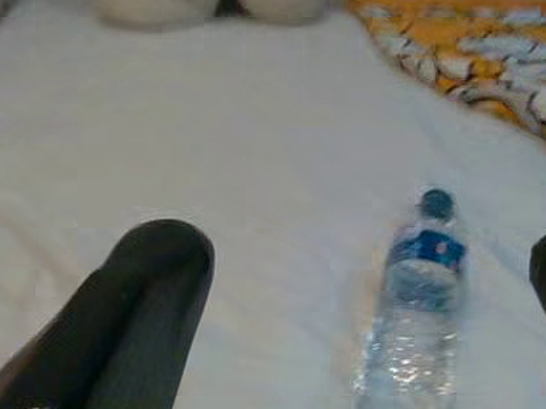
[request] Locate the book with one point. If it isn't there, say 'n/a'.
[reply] n/a
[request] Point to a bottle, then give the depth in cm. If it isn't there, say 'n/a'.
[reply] x=412, y=311, 38.1 cm
